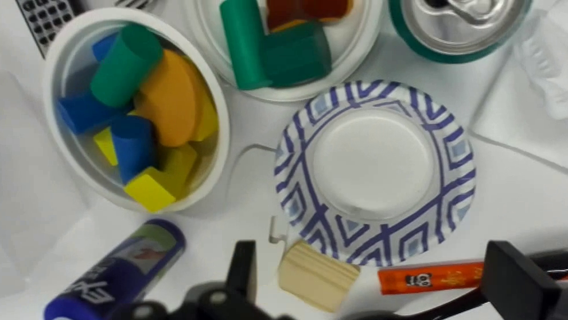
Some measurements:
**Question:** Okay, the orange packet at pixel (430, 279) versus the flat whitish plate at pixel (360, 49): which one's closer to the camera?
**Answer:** The flat whitish plate

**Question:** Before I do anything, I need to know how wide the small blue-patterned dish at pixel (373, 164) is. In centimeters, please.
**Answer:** Approx. 14.3 cm

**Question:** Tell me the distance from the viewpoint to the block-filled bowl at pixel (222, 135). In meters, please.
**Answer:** Approx. 0.307 m

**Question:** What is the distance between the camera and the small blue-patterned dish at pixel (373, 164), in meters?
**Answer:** Approx. 0.345 m

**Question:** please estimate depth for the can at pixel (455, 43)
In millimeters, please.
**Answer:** Approx. 194 mm

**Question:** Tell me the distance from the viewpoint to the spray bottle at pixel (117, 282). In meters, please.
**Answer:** Approx. 0.335 m

